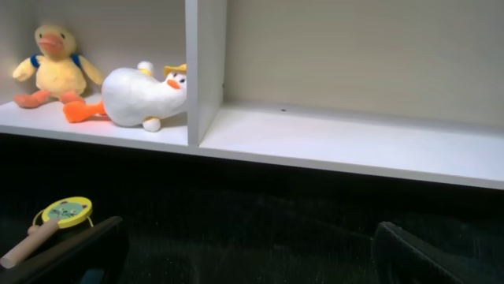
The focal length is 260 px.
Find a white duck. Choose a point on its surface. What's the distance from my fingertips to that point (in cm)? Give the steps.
Where the fingertips would meet: pixel (253, 221), depth ≈ 9.8 cm
White duck: pixel (142, 94), depth ≈ 30.8 cm
Ahead = object depth − fingertip depth = 30.8 − 9.8 = 21.0 cm
Right of the fingertips ≈ -13.2 cm
Down from the fingertips ≈ -8.9 cm
Distance = √(ahead² + right² + down²) = √(21.0² + (-13.2)² + (-8.9)²) = 26.4 cm
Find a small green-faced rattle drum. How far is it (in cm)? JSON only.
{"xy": [53, 218], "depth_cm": 28.5}
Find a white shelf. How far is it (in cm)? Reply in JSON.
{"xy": [355, 142], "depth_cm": 36.7}
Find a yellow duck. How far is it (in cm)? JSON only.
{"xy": [54, 54], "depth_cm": 37.6}
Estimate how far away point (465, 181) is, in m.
0.306
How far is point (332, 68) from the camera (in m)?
0.454
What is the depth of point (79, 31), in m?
0.425
